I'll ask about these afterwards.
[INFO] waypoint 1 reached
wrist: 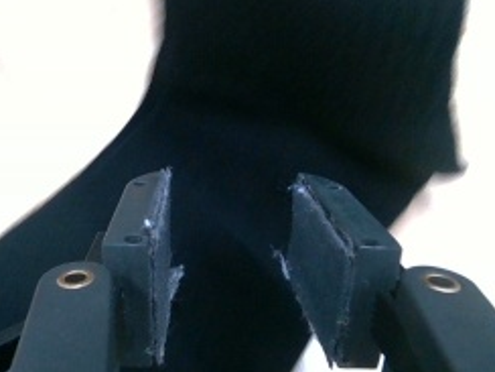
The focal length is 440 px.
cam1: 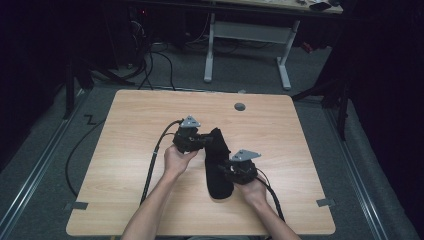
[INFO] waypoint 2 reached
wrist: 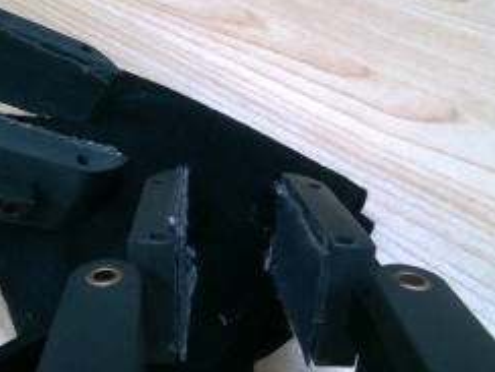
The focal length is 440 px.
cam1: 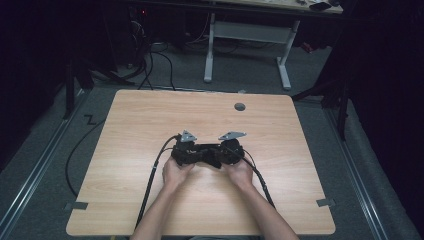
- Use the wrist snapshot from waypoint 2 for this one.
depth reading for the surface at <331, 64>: 169 mm
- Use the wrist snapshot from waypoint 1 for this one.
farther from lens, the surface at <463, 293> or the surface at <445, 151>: the surface at <445, 151>
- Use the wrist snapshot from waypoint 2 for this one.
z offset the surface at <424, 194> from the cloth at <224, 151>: 30 mm
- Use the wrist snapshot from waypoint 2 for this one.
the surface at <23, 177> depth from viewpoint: 92 mm
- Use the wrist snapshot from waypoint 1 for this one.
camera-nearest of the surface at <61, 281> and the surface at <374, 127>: the surface at <61, 281>
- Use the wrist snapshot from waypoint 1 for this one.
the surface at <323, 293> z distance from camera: 78 mm
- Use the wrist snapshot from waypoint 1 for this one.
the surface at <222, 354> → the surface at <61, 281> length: 58 mm
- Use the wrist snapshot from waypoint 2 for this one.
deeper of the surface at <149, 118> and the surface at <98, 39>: the surface at <98, 39>
